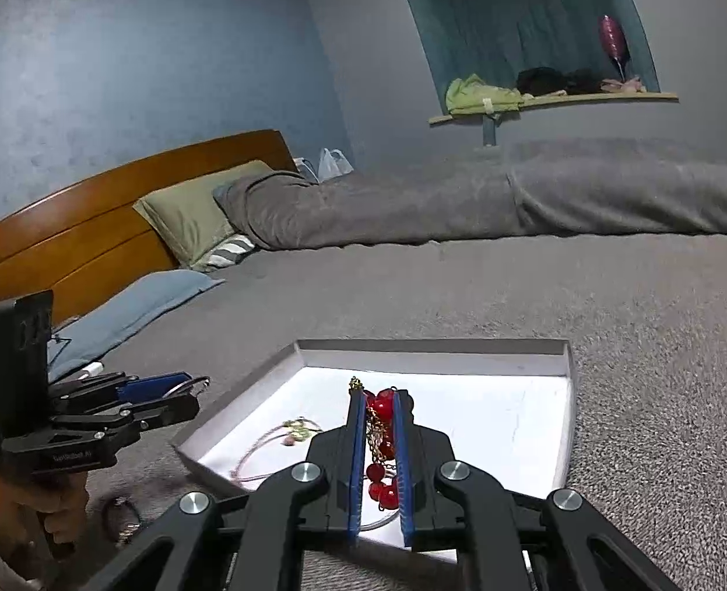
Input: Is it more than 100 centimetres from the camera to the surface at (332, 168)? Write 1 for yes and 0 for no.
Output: 1
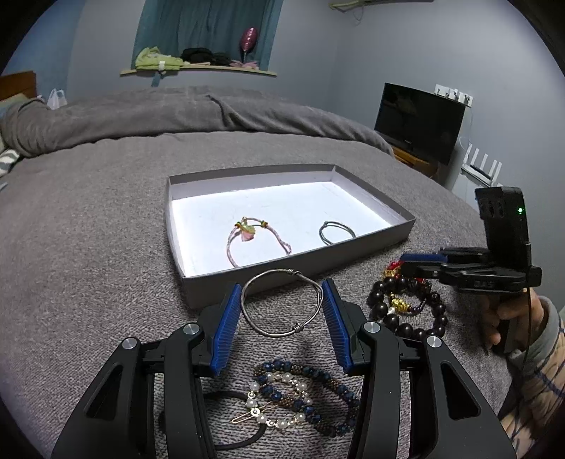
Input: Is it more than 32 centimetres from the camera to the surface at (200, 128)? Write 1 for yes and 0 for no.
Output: 1
